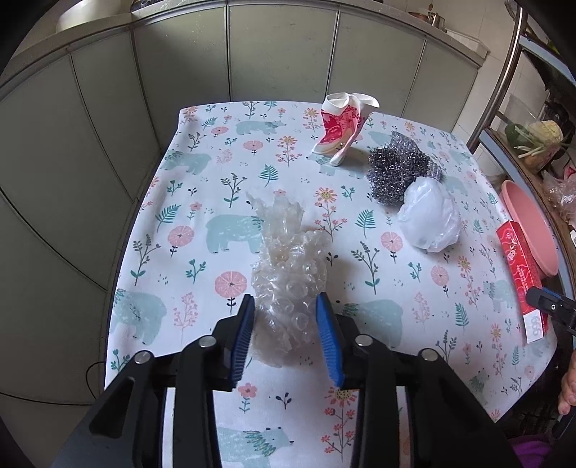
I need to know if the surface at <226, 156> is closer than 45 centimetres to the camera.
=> yep
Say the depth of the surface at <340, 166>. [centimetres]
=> 22.8 centimetres
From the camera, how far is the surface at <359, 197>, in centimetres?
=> 20.6 centimetres
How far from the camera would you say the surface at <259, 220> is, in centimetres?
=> 18.3 centimetres
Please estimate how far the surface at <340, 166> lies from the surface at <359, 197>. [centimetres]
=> 4.6 centimetres
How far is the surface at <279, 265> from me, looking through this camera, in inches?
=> 5.1 inches
